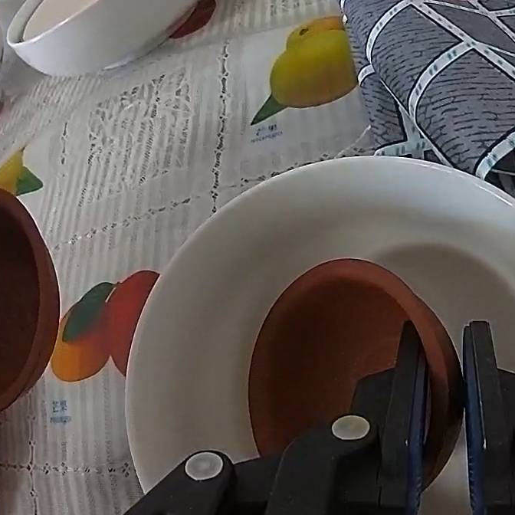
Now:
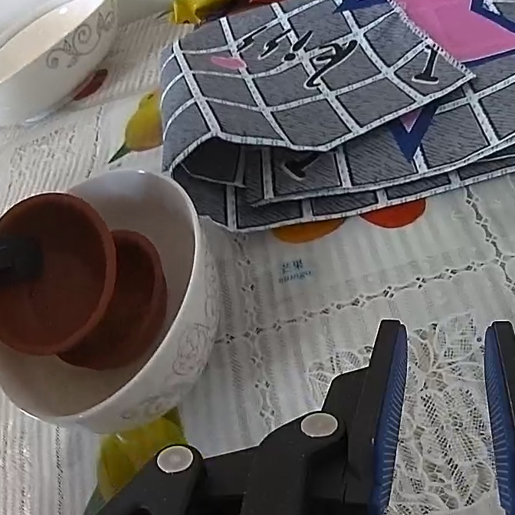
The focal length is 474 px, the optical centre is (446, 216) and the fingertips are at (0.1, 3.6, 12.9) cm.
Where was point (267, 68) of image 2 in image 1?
[509, 4]
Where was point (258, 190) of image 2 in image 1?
out of view
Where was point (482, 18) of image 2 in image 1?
out of view
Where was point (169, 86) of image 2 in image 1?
[386, 19]
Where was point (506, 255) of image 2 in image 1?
out of view
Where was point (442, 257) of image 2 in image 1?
out of view
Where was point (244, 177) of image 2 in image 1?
out of view
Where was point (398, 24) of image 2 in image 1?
out of view
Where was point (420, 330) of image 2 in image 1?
out of view
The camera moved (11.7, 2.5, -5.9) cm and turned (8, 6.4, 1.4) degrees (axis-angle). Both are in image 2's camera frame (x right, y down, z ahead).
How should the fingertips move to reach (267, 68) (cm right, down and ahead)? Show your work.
Match in image 1: (509, 4)
Lens distortion: too large to triangulate
Depth: about 27.5 cm
Right of the camera: about -11.4 cm
Down from the camera: about -9.4 cm
Offset = (right, down, depth) - fingertips = (-11.4, -9.4, 27.5) - (0.1, 3.6, 12.9) = (-11.5, -13.0, 14.6) cm
Between the fingers? no
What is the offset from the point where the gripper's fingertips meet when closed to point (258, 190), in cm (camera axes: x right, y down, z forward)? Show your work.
Match in image 1: out of view, so can't triangulate
Depth: about 22.0 cm
Right of the camera: about -9.2 cm
Down from the camera: about -1.3 cm
Offset = (right, down, depth) - fingertips = (-9.2, -1.3, 22.0) - (0.1, 3.6, 12.9) = (-9.3, -4.9, 9.1) cm
Between the fingers? no
